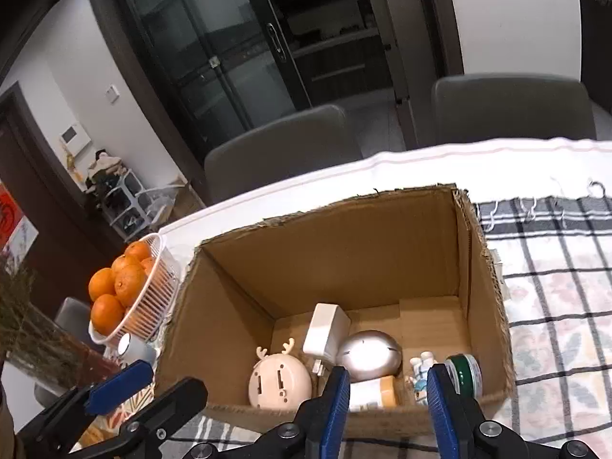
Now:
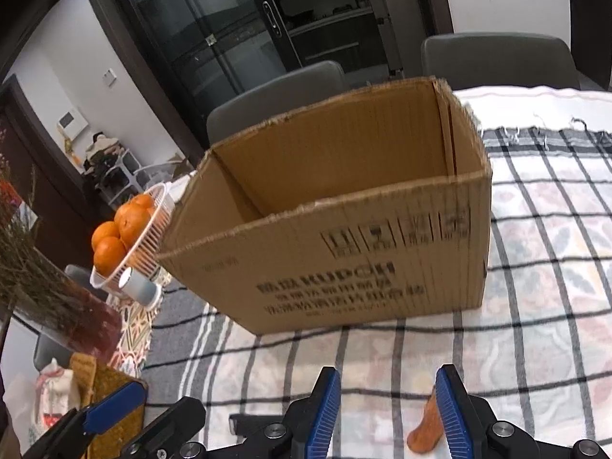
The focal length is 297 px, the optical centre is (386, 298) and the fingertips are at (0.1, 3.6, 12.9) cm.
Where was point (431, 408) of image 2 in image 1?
out of view
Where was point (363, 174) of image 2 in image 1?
[370, 275]
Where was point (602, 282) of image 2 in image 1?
[606, 393]
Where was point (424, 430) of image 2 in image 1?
out of view
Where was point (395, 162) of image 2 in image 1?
[404, 267]
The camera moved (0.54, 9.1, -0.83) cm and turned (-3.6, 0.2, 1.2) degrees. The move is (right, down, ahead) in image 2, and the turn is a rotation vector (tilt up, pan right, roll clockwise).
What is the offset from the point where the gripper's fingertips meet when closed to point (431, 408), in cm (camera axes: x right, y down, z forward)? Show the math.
Match in image 1: out of view, so can't triangulate
Depth by eye ≈ 21.1 cm
Right of the camera ≈ 3.3 cm
Down from the camera ≈ 8.3 cm
From the fingertips = (right, down, depth) - fingertips = (3.3, 8.3, 21.1) - (0.1, 3.6, 12.9) = (3.2, 4.7, 8.2) cm
Between the fingers? no
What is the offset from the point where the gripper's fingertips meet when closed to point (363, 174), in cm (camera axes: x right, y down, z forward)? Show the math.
Match in image 1: (370, 275)
Lens distortion: too large to triangulate
Depth by eye ≈ 28.6 cm
Right of the camera ≈ -2.4 cm
Down from the camera ≈ -12.8 cm
From the fingertips = (right, down, depth) - fingertips = (-2.4, -12.8, 28.6) - (0.1, 3.6, 12.9) = (-2.5, -16.4, 15.7) cm
Between the fingers? no
